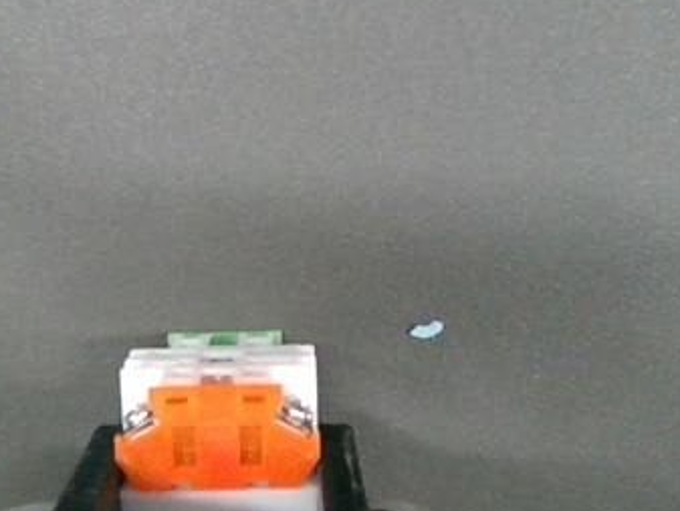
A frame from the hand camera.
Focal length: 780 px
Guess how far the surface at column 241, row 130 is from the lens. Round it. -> 6 inches
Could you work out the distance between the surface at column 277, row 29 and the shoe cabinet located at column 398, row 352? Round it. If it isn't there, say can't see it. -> can't see it
